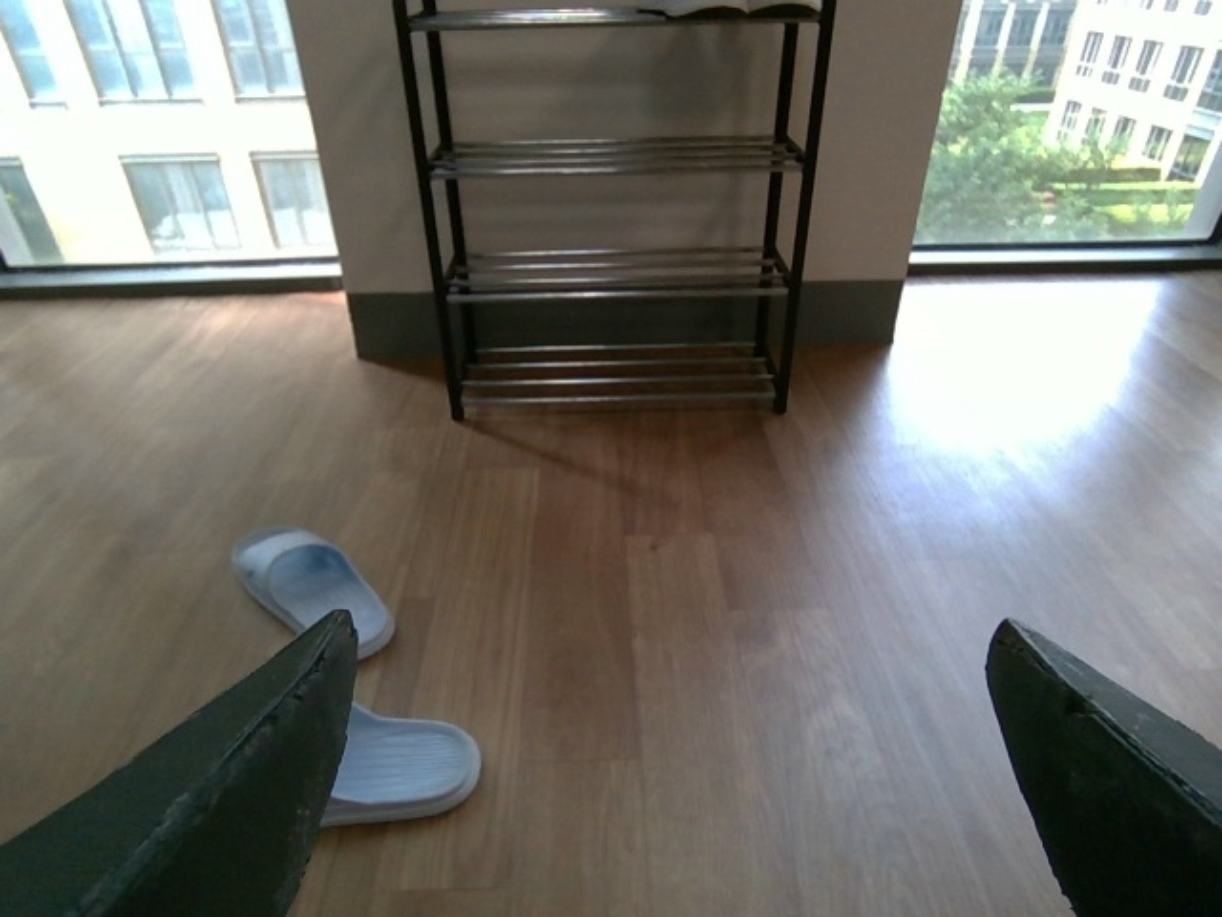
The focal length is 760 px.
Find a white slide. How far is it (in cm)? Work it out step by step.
Position in the image: (294, 572)
Edge pixels: (282, 622), (346, 558)
Apparent size = sqrt((346 - 282)**2 + (622 - 558)**2) = 91 px
Actual size ~ 9.2 cm
Depth = focal length * actual size / apparent size = 760 * 9.2 / 91 = 76.8 cm
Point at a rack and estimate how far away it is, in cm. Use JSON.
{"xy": [472, 381], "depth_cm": 123.4}
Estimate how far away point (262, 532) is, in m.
0.91
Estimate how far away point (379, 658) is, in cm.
75.6
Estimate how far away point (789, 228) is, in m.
1.21
